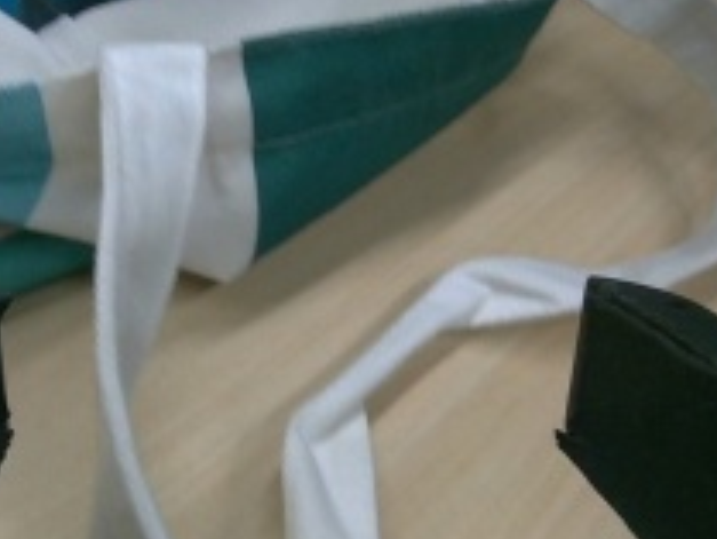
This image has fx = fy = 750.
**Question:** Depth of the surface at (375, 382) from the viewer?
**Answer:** 18.7 cm.

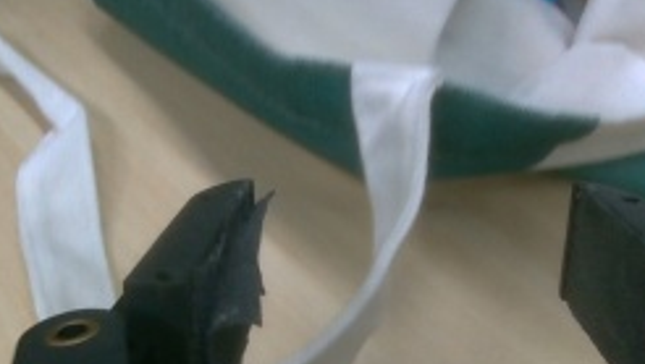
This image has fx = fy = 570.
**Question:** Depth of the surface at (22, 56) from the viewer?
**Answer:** 25.0 cm.

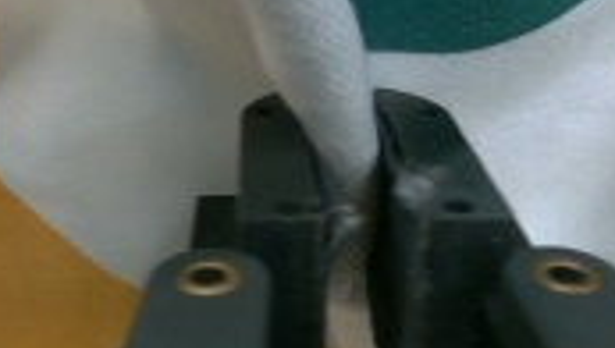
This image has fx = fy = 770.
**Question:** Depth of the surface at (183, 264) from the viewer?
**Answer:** 7.5 cm.

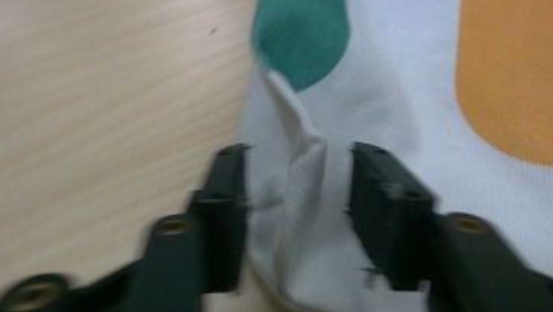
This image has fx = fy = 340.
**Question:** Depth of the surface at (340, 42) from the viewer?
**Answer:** 17.3 cm.

